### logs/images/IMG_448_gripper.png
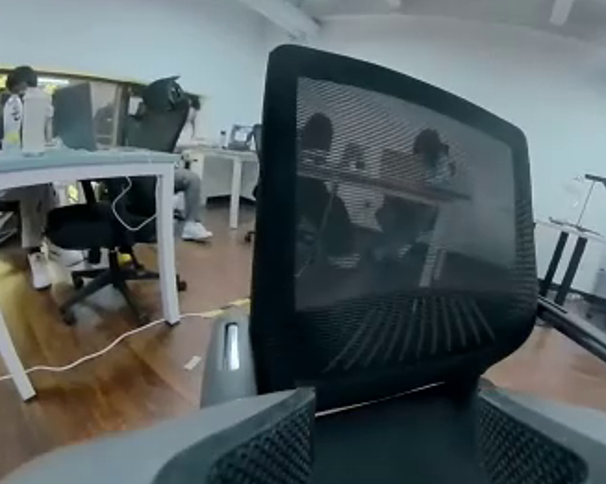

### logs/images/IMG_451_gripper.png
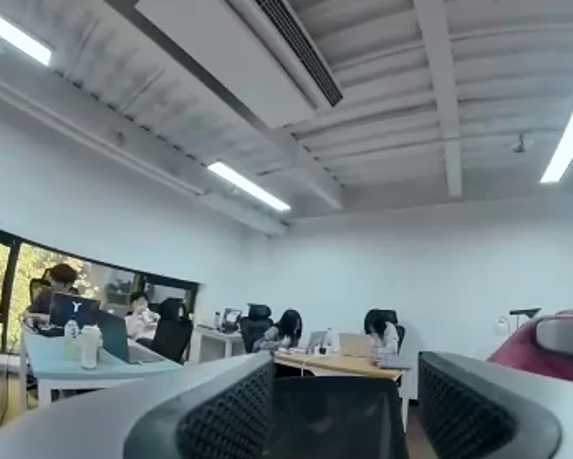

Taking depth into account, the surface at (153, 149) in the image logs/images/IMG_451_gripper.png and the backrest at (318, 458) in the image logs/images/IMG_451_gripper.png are 335 cm apart.
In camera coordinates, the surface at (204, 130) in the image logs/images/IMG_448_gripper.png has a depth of 346 cm.
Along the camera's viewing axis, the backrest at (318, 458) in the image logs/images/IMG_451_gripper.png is 50 cm out.
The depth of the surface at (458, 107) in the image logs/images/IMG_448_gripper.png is 39 cm.
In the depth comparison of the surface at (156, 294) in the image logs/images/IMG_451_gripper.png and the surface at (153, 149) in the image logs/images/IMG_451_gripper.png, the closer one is the surface at (153, 149) in the image logs/images/IMG_451_gripper.png.
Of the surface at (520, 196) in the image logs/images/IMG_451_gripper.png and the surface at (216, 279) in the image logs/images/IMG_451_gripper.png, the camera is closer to the surface at (520, 196) in the image logs/images/IMG_451_gripper.png.
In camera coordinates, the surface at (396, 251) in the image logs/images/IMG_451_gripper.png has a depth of 294 cm.
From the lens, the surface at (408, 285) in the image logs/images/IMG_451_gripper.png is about 273 cm away.
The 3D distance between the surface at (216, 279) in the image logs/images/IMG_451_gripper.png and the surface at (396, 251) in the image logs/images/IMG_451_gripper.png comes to 280 cm.
